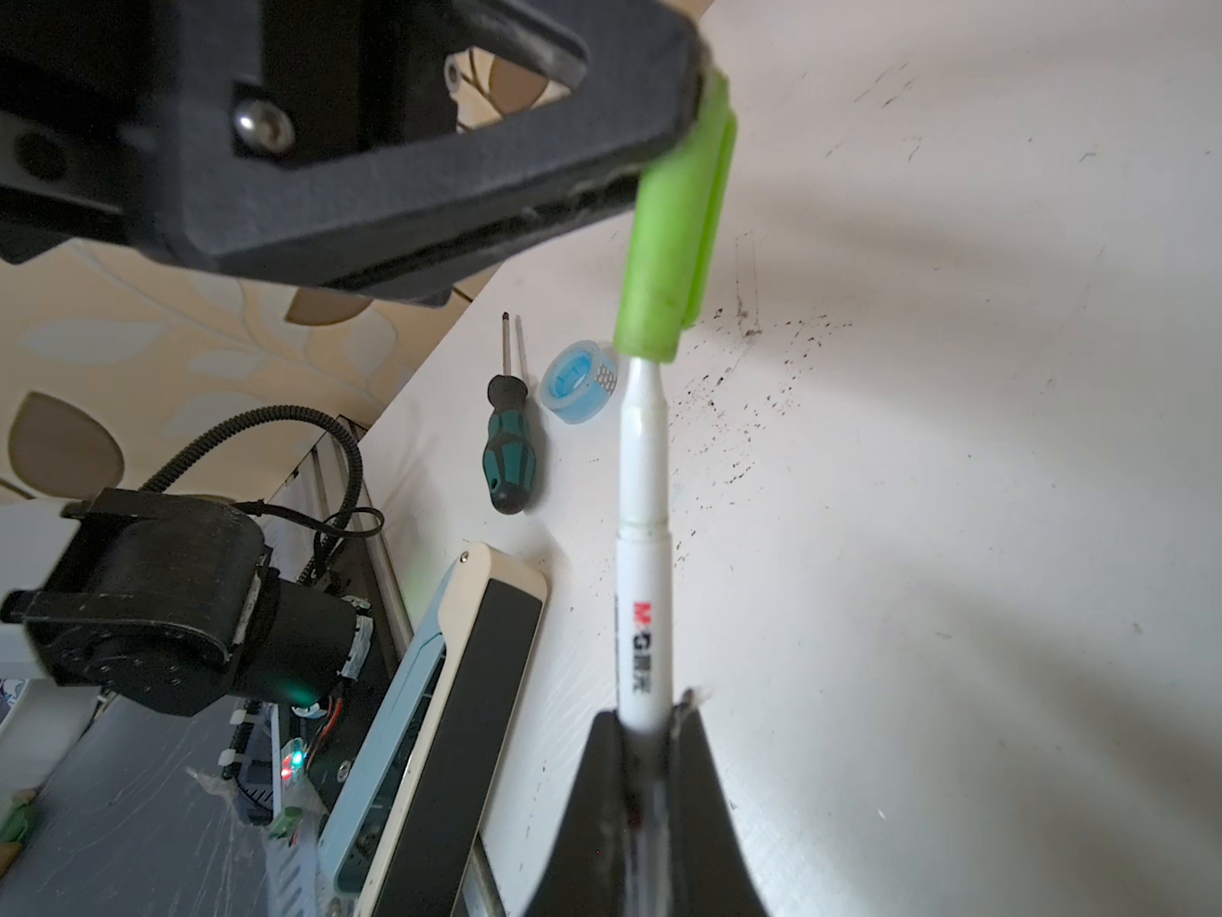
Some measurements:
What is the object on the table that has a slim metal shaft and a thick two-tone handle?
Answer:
It is a screwdriver.
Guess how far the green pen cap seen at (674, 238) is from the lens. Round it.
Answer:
8 centimeters
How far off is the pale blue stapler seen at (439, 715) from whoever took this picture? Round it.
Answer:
22 centimeters
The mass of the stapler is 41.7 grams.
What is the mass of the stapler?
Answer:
41.7 grams
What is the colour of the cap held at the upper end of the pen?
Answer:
Bright green
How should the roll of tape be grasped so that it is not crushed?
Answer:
Gently, by its outer edges
